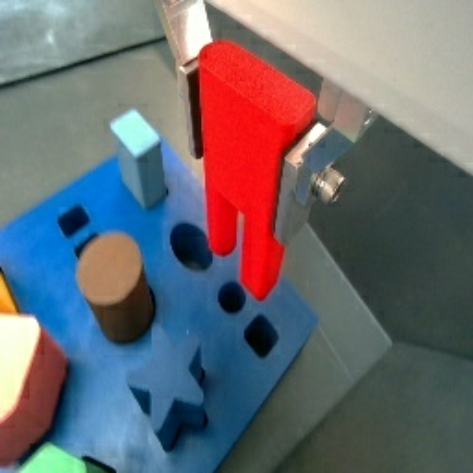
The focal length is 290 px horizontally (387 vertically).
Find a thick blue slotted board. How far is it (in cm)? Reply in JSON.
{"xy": [97, 416], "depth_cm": 19.0}
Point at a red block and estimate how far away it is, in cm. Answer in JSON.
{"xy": [252, 111], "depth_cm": 11.1}
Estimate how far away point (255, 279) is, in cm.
17.1
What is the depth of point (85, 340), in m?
0.21
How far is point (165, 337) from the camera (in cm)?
16.7
